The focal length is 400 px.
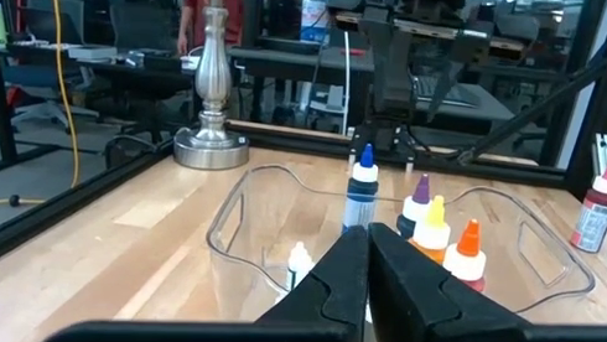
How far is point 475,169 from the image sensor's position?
2.404ft

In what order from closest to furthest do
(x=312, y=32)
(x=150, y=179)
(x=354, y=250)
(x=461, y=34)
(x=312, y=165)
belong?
(x=354, y=250) → (x=461, y=34) → (x=150, y=179) → (x=312, y=165) → (x=312, y=32)

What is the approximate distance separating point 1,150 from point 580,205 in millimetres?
3371

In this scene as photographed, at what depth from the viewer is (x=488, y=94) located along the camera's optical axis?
1.265 metres

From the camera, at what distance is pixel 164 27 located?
2.700 metres

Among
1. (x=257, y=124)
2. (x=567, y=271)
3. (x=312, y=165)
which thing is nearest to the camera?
(x=567, y=271)

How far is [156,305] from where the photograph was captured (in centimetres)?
34.8

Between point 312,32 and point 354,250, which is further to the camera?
point 312,32

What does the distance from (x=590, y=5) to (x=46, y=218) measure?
3.461m

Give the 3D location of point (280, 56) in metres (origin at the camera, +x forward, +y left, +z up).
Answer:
(1.136, 0.063, 0.322)

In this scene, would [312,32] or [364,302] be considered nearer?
[364,302]

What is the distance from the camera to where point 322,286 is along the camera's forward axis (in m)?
0.068

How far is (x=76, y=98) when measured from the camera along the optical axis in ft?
11.335

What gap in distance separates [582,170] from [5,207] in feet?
9.242

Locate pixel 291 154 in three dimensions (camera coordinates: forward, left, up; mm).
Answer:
(773, 21, 32)

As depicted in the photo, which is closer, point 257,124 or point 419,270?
point 419,270

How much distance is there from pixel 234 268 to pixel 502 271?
293 millimetres

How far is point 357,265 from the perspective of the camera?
0.077 m

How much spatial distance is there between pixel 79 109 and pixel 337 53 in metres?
3.148

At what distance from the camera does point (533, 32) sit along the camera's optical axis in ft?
1.030

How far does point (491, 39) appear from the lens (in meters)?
0.326

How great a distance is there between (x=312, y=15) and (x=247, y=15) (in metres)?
0.394

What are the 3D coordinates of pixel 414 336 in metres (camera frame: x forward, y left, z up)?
(0.063, -0.018, -0.027)
